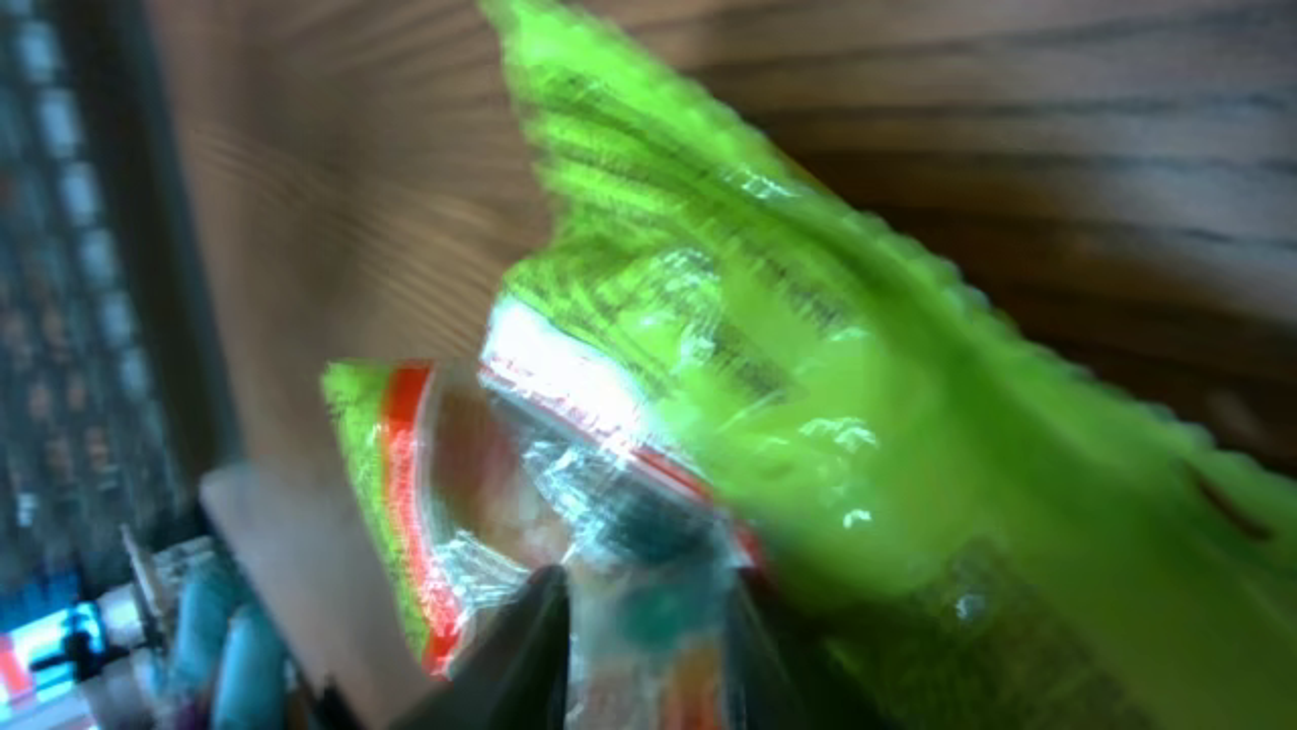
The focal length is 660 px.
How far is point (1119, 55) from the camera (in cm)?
6.9
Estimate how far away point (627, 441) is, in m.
0.094
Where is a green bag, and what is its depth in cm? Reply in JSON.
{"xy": [1034, 554], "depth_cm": 7.2}
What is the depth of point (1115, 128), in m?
0.070
